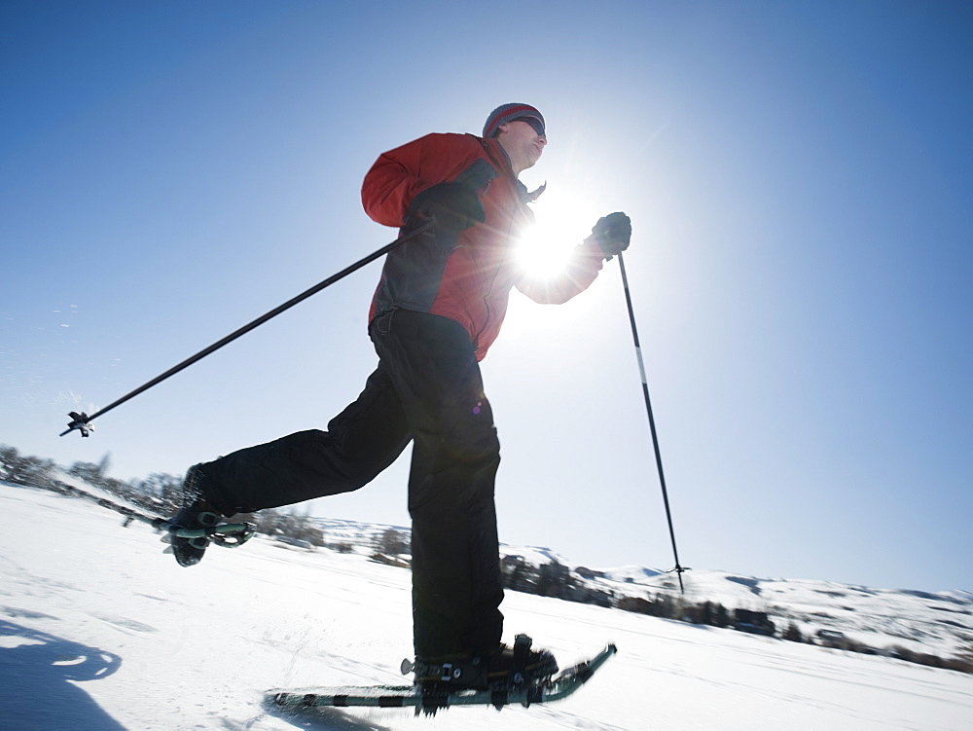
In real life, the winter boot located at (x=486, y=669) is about 297 mm long.
